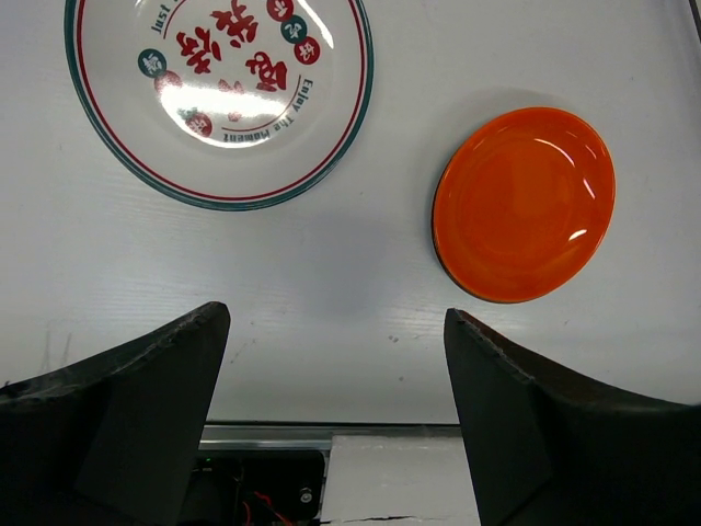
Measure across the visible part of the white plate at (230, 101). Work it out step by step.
Physical size: about 17.5 cm
Opposite edges: (83, 105), (367, 105)
Size in the image = 367 - 83 = 284 px
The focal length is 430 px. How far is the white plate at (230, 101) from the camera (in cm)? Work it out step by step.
Depth = focal length * physical size / size in the image = 430 * 17.5 / 284 = 26.5 cm
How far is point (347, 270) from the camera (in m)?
0.34
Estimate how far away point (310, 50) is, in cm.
27.5
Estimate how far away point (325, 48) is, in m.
0.28
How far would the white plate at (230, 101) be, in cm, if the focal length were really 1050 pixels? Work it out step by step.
Depth = focal length * physical size / size in the image = 1050 * 17.5 / 284 = 64.7 cm
